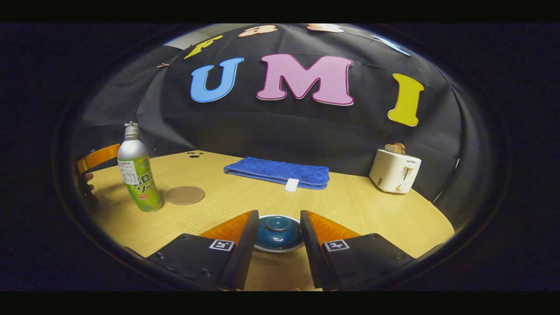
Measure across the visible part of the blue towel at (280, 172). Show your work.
Real size ≈ 33.8 cm
Edge pixels: (225, 166), (329, 179)
Size in pixels = √((329 - 225)² + (179 - 166)²) = 105 px
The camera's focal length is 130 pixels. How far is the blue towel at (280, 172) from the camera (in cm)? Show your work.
Distance = focal length · real size / size in pixels = 130 · 33.8 / 105 = 41.8 cm
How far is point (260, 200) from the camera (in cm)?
27.5
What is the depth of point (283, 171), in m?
0.435
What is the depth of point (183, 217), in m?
0.163
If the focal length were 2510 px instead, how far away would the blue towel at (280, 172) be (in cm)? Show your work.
Distance = focal length · real size / size in pixels = 2510 · 33.8 / 105 = 808.0 cm
